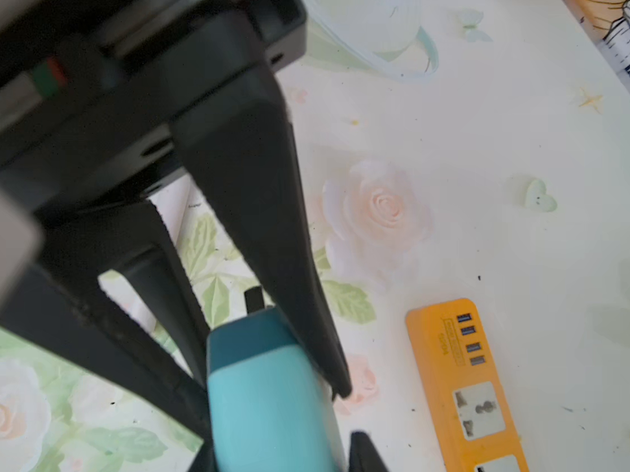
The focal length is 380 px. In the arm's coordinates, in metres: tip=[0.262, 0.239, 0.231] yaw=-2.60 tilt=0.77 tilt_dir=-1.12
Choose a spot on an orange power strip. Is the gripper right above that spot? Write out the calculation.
Orange power strip: at (475, 418)
Where the gripper would land: (288, 449)
Offset right in the picture ≈ 0.162 m
Offset up in the picture ≈ -0.018 m (measured parallel to the ground, though from here the point appears above the landing spot)
Picture right, in the arm's axes = (cos(yaw), sin(yaw)) = (cos(-2.60), sin(-2.60)) = (-0.857, -0.516)
Picture up, in the arm's axes = (-sin(yaw), cos(yaw)) = (0.516, -0.857)
Move = offset right · picture right + offset up · picture up = 0.162 · (-0.857, -0.516) + (-0.018) · (0.516, -0.857) = (-0.148, -0.068) m
Target = tip + move = (0.262, 0.239) + (-0.148, -0.068) = (0.114, 0.171) m
Length of the move = √((-0.148)² + (-0.068)²) = 0.163 m
Lined up (within 0.02 m)? 0.163 ≥ 0.02, so no
